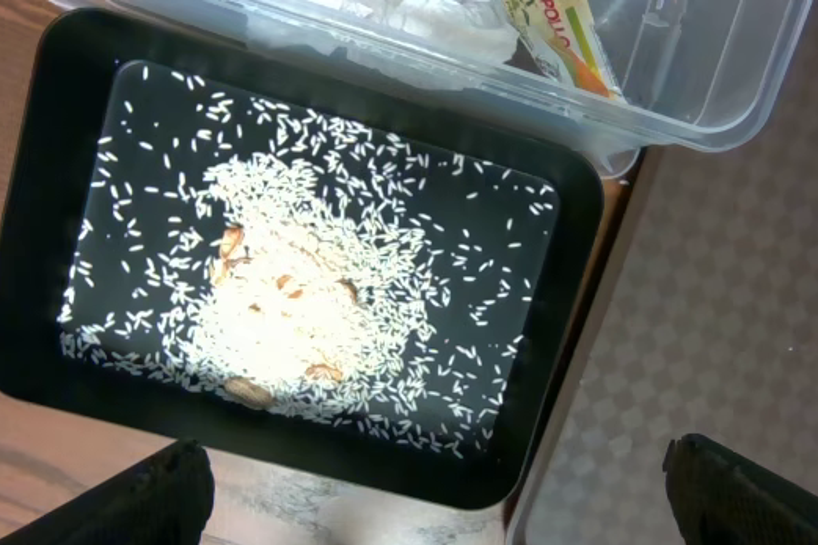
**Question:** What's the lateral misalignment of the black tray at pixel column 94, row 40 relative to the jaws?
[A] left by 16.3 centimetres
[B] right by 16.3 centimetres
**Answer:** [A]

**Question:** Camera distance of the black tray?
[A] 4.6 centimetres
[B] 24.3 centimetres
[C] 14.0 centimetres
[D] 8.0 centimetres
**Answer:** [B]

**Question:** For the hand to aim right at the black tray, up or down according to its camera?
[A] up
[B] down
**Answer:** [A]

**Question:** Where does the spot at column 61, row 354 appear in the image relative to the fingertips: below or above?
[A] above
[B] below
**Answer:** [A]

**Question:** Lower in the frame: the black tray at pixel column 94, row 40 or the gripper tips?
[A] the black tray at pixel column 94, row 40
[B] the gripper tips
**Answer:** [B]

